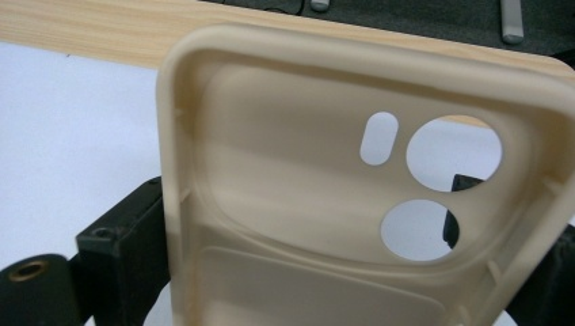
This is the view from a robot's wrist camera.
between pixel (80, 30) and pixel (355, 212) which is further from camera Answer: pixel (80, 30)
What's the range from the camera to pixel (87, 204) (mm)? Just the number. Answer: 182
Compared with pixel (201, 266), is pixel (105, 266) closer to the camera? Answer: yes
